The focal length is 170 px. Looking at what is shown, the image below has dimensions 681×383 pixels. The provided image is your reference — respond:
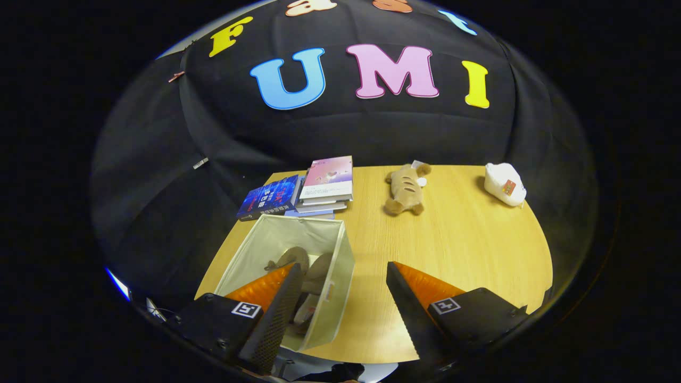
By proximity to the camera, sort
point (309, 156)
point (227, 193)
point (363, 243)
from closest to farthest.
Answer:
point (363, 243) → point (309, 156) → point (227, 193)

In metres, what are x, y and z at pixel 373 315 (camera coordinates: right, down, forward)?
(0.060, 0.288, 0.291)

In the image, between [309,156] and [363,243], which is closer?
[363,243]

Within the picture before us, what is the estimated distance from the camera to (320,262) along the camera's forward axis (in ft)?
1.321

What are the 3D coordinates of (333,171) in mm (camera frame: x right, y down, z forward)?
(-41, -108, 601)

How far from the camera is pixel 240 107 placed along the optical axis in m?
0.624

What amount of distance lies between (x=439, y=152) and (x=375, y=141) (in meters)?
0.324

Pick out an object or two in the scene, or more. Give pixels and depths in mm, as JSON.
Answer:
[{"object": "open storage box", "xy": [335, 276], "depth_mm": 253}, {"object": "wooden table", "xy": [468, 239], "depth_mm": 387}]

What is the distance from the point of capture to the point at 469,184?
0.558 meters

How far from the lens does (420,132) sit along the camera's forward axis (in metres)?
0.684

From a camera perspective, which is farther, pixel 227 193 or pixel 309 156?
pixel 227 193

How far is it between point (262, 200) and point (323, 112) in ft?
1.611

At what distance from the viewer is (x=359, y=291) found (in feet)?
1.144

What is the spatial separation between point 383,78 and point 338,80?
0.598 ft

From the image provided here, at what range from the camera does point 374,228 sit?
49.6 cm

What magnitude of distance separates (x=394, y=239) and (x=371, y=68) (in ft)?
2.333

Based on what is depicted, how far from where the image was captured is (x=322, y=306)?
0.626 ft

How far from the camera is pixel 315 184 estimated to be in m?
0.557
